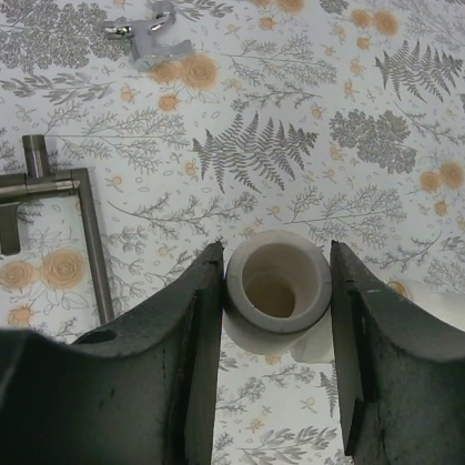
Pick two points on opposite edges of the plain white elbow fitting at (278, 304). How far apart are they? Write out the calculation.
Actual span ≈ 4.0 cm
Opposite edges: (278, 231), (278, 353)
Apparent span = 353 − 231 = 122 px
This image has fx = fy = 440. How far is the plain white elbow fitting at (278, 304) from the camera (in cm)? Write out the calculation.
Depth = focal length × actual span / apparent span = 440 × 4.0 / 122 = 14.4 cm
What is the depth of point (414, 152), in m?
0.592
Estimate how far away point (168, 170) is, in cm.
47.9
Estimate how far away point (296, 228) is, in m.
0.513
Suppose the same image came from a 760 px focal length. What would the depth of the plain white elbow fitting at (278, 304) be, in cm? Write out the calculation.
Depth = focal length × actual span / apparent span = 760 × 4.0 / 122 = 24.9 cm
